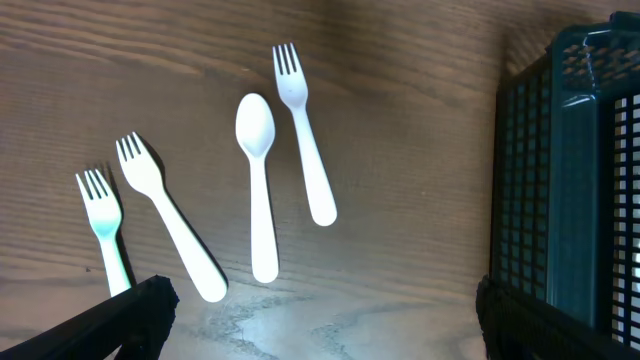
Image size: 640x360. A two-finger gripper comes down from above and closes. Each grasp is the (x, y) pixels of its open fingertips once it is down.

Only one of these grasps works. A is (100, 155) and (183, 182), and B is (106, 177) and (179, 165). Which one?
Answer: B

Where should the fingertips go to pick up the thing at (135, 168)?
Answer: [[115, 185], [166, 152]]

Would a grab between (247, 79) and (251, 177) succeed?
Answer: Yes

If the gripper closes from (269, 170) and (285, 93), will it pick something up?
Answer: No

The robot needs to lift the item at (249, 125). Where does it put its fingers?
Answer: [[247, 166], [262, 89]]

